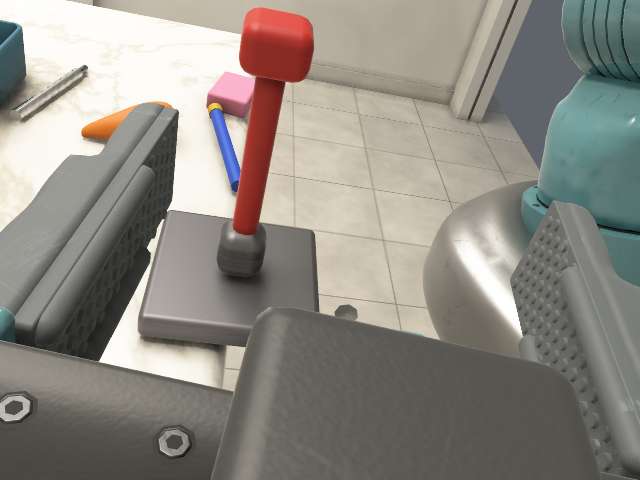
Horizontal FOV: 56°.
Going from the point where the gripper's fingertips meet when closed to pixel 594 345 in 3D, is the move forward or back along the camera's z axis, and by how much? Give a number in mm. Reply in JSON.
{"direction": "back", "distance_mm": 45}

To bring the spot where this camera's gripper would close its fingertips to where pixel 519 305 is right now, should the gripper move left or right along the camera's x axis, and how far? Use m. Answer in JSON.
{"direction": "right", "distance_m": 0.042}

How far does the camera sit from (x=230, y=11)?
2675 millimetres

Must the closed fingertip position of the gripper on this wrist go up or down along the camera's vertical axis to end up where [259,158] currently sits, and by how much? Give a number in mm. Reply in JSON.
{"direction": "up", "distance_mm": 35}

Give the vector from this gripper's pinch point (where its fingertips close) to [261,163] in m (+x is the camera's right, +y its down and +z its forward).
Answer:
(-0.042, -0.033, 0.183)

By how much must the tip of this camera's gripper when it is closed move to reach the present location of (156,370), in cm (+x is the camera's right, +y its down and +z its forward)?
(-10.2, 8.5, 18.6)

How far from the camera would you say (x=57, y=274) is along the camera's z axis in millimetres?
96

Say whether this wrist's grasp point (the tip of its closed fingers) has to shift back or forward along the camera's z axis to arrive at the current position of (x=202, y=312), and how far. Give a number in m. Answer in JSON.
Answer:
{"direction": "forward", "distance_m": 0.203}

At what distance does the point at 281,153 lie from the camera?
7.542 ft

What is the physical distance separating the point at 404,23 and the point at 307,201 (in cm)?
115.3

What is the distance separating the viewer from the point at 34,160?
471mm

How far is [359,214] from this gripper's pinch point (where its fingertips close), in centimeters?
194.2

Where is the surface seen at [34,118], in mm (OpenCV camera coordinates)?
(-244, -104, 516)

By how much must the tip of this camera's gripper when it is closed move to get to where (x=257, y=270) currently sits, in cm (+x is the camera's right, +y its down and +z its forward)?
(-4.9, 3.0, 22.8)

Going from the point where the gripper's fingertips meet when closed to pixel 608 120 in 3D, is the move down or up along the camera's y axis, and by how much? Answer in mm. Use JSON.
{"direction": "up", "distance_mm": 70}

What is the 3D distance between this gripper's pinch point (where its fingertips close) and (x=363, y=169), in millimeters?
2201

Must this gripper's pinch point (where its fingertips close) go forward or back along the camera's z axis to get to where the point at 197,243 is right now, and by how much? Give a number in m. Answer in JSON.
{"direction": "forward", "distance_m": 0.251}

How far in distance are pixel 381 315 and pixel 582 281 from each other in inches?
63.61

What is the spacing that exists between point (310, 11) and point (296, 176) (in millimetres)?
929

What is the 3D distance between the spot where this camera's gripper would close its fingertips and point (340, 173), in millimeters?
2135
